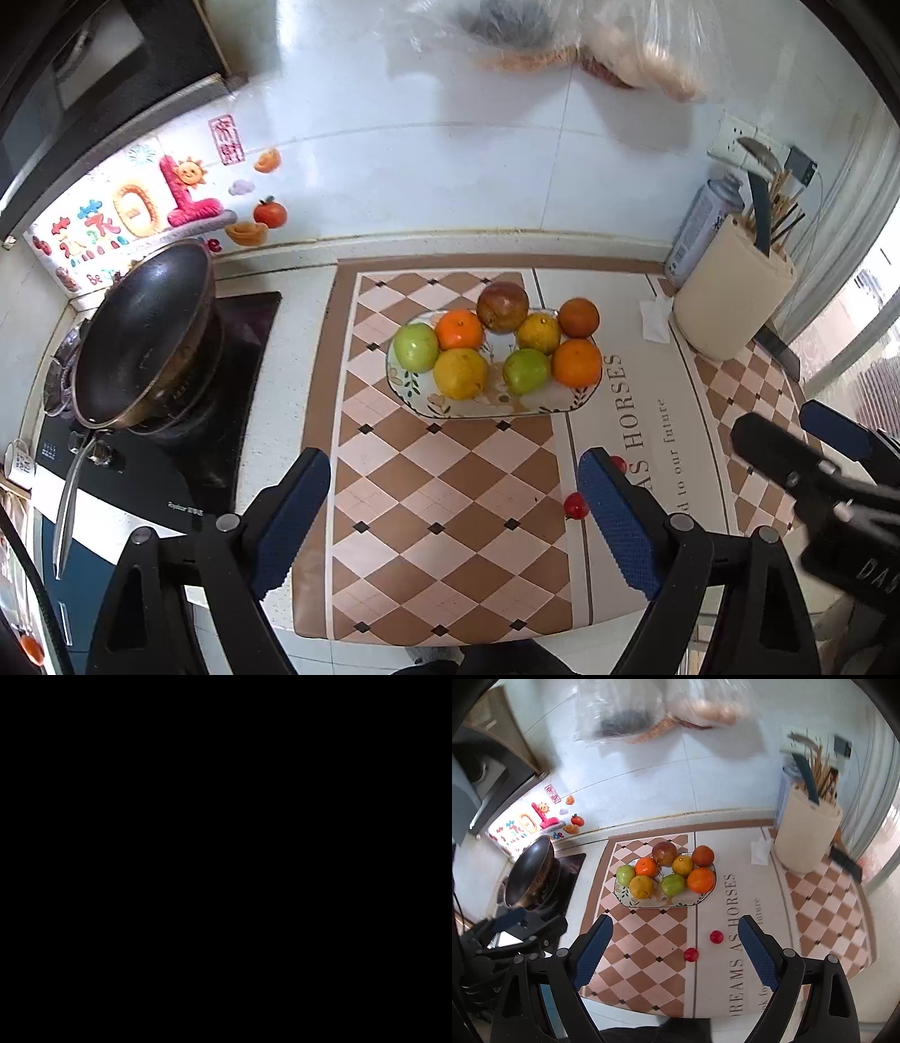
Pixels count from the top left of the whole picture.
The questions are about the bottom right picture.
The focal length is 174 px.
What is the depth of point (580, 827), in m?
0.62
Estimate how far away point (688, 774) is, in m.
0.44
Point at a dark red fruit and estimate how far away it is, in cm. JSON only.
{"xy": [664, 853], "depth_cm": 43.9}
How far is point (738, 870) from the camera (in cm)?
45.4
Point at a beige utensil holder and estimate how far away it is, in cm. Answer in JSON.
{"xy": [806, 838], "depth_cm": 31.2}
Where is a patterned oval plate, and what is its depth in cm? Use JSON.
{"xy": [698, 900], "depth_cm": 40.8}
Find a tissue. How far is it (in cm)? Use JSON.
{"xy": [760, 853], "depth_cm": 44.4}
